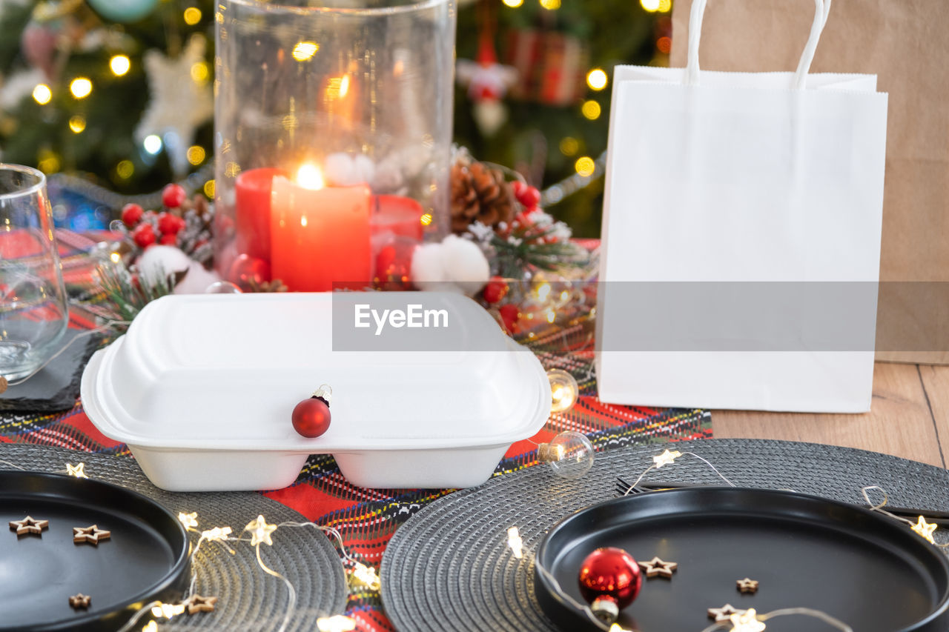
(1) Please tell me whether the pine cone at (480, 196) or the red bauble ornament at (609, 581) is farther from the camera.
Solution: pine cone
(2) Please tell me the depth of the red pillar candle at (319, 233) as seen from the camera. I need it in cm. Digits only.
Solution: 90.1
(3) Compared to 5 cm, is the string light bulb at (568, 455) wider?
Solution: No.
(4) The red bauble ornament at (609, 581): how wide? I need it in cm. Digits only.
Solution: 2.8
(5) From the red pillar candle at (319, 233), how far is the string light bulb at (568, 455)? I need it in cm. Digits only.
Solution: 23.8
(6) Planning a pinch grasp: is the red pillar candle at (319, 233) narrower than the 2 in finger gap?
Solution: No.
